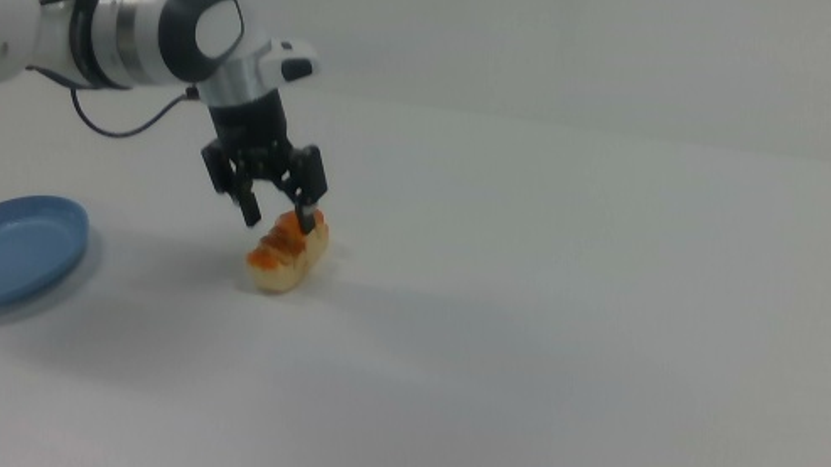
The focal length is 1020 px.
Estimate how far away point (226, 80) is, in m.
1.016
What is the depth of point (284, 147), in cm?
108.3
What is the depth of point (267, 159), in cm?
108.8
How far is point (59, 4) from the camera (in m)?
0.938
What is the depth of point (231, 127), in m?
1.051
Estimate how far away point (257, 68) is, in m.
1.025
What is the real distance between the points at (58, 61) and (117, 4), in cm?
7.8
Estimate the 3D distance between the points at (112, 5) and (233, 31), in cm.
11.1
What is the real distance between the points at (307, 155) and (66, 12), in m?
0.278
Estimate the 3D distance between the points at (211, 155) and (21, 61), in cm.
39.8
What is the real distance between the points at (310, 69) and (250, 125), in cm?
8.4
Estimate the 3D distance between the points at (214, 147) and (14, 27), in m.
0.424
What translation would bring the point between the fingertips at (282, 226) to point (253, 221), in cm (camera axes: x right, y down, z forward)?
-3.4, -0.5, 1.1
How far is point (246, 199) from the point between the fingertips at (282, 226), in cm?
5.0
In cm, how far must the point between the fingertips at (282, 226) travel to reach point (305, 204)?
6.2
